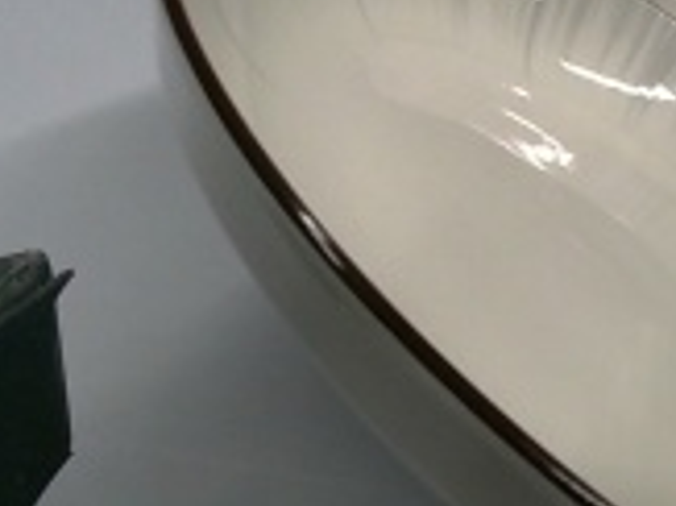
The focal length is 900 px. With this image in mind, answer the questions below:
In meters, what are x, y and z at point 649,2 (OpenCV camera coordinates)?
(0.078, -0.063, 0.220)

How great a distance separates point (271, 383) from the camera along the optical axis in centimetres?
18.1

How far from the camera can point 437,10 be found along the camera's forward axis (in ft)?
0.675

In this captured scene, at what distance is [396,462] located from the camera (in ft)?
0.572

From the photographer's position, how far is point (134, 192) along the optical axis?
0.206 m

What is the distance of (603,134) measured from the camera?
21.6 cm

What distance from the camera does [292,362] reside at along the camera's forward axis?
0.185 metres

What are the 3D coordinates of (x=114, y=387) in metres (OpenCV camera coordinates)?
(-0.042, 0.026, 0.174)

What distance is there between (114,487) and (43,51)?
120 mm

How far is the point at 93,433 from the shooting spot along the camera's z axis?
0.549 ft

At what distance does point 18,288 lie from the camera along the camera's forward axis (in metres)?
0.085

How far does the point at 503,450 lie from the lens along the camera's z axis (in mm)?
83

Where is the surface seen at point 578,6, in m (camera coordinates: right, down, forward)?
(0.060, -0.061, 0.219)

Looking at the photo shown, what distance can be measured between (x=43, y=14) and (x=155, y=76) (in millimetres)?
35

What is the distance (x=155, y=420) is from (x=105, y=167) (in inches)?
2.61

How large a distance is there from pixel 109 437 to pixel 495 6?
13.1cm
